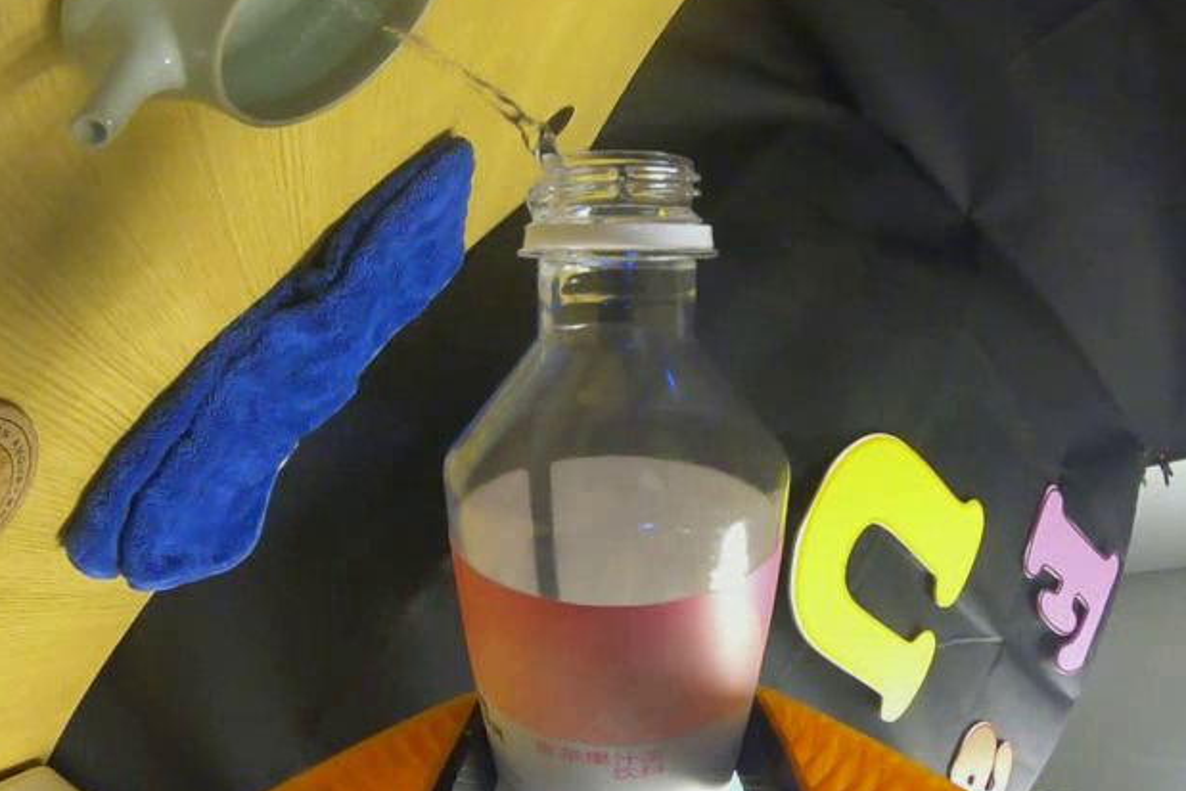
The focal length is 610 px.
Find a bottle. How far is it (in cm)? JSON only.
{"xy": [612, 466], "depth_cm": 9.0}
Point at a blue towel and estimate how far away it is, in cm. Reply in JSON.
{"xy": [169, 518], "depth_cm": 28.7}
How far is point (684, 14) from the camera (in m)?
0.524
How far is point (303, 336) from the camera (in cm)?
32.4
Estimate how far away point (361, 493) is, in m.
0.488
